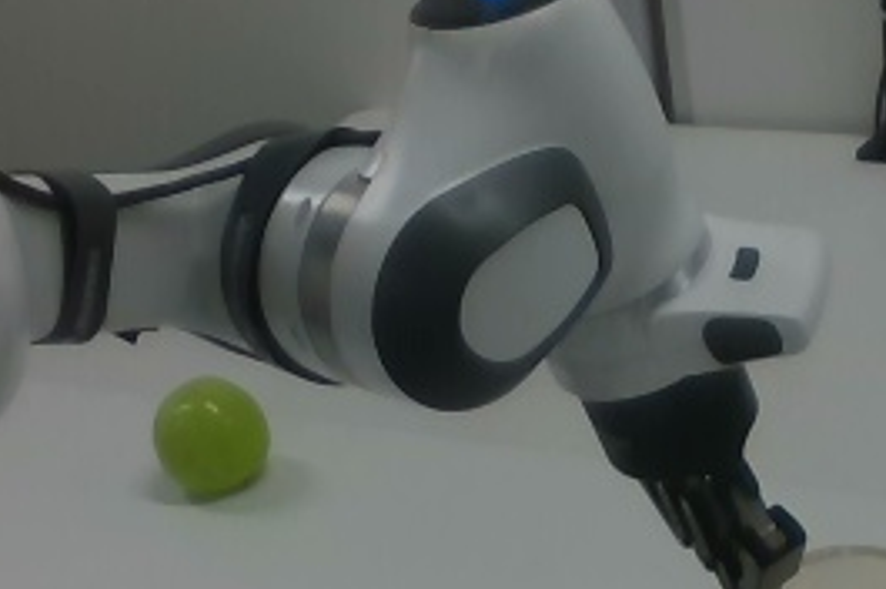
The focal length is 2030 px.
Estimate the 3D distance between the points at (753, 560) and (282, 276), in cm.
25.4
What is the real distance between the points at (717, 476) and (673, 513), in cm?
6.4
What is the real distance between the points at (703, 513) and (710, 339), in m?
0.114
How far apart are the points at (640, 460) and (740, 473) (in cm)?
4.7
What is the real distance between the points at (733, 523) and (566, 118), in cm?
22.3
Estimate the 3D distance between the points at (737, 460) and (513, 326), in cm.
17.3
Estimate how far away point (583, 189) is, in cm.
78.5
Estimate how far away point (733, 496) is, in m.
0.917
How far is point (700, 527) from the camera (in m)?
0.940
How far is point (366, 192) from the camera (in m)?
0.765
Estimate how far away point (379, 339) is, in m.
0.756
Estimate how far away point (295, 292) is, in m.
0.781
